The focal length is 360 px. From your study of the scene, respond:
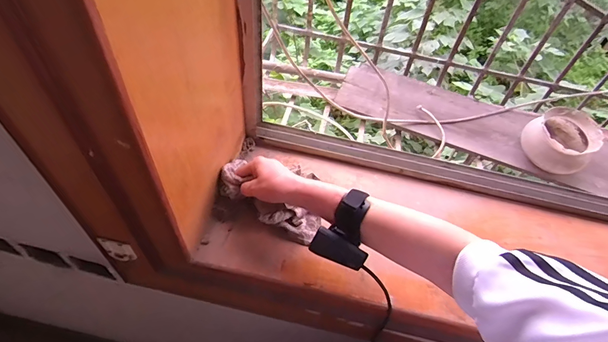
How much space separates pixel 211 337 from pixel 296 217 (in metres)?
0.758

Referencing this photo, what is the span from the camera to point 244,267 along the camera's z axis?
496 mm

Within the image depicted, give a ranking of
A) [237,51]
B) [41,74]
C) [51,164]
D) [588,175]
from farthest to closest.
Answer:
[588,175] > [237,51] > [51,164] > [41,74]

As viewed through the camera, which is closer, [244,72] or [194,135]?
[194,135]

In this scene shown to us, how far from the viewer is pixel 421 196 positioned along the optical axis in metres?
0.585

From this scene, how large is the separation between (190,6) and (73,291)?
107.6 centimetres

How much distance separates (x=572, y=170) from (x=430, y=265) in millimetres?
630

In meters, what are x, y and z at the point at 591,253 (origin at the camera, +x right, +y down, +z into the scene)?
(0.456, 0.131, 0.553)

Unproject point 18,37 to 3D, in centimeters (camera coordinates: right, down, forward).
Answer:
(-19.0, -8.9, 24.8)

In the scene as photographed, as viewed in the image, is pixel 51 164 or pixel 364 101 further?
pixel 364 101

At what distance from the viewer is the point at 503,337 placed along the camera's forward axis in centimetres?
32.2

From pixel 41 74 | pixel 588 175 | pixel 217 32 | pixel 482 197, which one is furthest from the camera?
pixel 588 175

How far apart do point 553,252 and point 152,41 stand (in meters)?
0.623

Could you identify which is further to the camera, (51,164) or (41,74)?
(51,164)

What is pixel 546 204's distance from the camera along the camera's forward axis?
0.581 m

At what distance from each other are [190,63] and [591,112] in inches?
55.92

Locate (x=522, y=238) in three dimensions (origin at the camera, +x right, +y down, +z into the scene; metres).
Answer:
(0.348, 0.108, 0.558)

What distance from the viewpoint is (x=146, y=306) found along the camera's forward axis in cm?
110.0

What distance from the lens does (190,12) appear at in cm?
34.6

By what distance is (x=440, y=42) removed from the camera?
79.70 inches

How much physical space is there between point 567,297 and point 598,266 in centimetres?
38.1

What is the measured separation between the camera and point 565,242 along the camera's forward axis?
559mm

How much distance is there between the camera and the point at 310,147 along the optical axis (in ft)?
2.050
